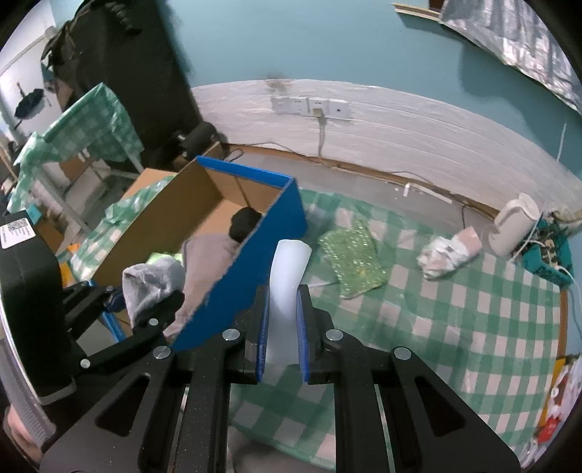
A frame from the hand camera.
z offset the spot at pixel (389, 197) from the spot at pixel (393, 341):
57.9 cm
the spot at pixel (199, 182) depth:
40.6 cm
farther of the spot at pixel (280, 307) and the spot at pixel (440, 89):
the spot at pixel (440, 89)
lens-to-spot at pixel (184, 180) distance:
37.8 cm
Euclidean the spot at pixel (393, 341)–the spot at pixel (440, 89):
74.1 cm
the spot at pixel (306, 215) distance to camera:
38.0 cm
